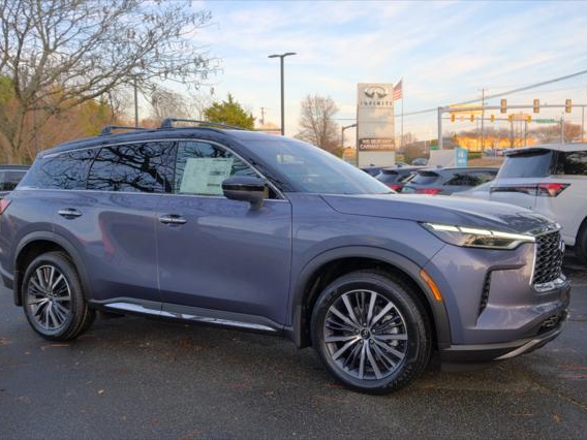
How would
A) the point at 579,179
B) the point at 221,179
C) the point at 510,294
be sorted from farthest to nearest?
the point at 579,179, the point at 221,179, the point at 510,294

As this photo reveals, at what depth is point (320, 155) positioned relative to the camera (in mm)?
4504

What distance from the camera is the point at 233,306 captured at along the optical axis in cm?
370

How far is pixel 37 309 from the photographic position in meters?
4.77

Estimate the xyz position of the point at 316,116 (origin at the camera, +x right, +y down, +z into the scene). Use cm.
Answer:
(300, -1342, 6794)

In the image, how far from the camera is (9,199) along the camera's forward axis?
5045 millimetres

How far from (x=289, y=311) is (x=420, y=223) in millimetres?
1037

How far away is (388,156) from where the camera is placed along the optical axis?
4092 centimetres

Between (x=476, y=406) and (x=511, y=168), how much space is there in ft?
18.7

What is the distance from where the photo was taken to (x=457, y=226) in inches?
121

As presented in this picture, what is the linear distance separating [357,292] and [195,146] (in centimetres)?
170

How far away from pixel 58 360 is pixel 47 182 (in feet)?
5.54

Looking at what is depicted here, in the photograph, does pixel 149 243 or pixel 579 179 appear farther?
pixel 579 179

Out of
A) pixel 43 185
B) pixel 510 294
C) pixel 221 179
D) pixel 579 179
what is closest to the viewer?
pixel 510 294

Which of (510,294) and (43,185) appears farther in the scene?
(43,185)

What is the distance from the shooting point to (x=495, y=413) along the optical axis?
3.08 meters

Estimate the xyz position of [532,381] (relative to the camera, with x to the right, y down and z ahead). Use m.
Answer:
(1.61, 1.09, 3.54)

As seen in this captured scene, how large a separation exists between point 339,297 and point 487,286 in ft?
2.94

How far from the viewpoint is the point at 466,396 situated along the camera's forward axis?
3.33 metres

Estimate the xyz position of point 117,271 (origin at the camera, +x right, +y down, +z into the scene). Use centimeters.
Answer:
(-142, 41, 424)

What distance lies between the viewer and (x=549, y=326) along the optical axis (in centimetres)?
322

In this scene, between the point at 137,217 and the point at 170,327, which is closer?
the point at 137,217

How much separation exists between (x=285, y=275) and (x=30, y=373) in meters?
2.13
